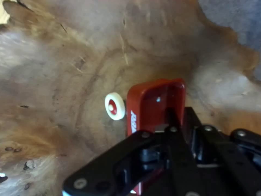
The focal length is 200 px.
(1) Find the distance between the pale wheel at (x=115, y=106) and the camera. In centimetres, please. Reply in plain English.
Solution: From where the picture was taken, the pale wheel at (x=115, y=106) is about 17.8 cm away.
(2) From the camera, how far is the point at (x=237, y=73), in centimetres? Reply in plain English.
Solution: Relative to the camera, the point at (x=237, y=73) sits at a depth of 15.6 cm.
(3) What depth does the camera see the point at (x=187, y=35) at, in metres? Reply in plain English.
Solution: Along the camera's viewing axis, the point at (x=187, y=35) is 0.154 m out.
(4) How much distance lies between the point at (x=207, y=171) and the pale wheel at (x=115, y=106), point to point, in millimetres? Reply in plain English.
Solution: The pale wheel at (x=115, y=106) lies at a distance from the point at (x=207, y=171) of about 104 mm.
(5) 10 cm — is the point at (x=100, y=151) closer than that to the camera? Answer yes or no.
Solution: No
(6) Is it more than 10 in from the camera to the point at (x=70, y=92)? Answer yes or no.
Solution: No
